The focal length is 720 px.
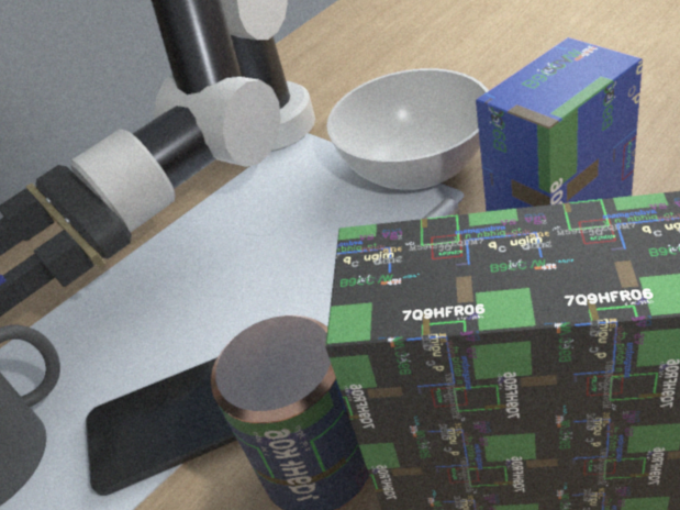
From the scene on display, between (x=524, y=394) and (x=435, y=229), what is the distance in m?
0.072

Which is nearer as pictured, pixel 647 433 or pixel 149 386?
pixel 647 433

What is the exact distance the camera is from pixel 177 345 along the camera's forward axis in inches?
22.76

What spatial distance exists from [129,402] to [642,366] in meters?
0.393

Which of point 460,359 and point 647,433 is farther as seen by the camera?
point 647,433

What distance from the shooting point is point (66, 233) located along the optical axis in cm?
53.7

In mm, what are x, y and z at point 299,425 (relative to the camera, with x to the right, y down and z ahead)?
(-21, 90, 382)

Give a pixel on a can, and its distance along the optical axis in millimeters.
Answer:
(290, 414), 375 millimeters

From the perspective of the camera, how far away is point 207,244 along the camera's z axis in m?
0.664

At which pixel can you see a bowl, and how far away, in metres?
(409, 128), 0.713 metres

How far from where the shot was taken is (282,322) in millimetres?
420

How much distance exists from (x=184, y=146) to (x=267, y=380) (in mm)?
252

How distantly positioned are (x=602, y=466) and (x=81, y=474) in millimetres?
363

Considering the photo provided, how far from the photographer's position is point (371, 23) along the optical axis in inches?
36.78

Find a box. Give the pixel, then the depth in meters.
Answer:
[578, 357], 0.246 meters

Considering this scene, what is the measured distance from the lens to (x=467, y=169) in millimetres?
668

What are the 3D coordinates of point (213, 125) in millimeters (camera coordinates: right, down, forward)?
(-98, -101, 568)

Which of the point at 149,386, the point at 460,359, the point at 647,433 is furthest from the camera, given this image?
the point at 149,386

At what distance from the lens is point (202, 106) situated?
1.881 ft

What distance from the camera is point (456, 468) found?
0.301 m
